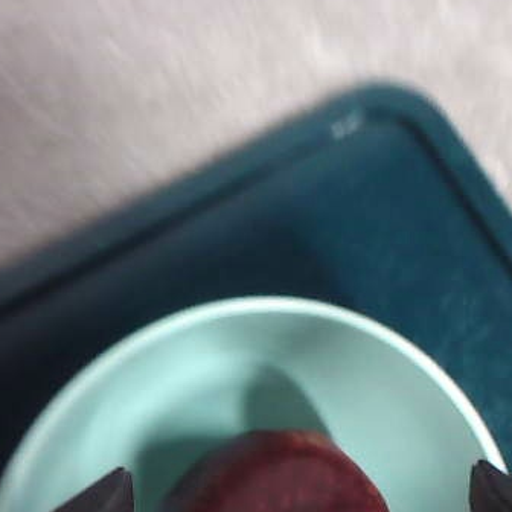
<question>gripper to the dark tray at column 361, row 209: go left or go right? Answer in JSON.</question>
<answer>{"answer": "right"}</answer>
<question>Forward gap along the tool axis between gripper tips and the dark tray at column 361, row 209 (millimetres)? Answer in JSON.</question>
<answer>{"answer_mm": 132}</answer>
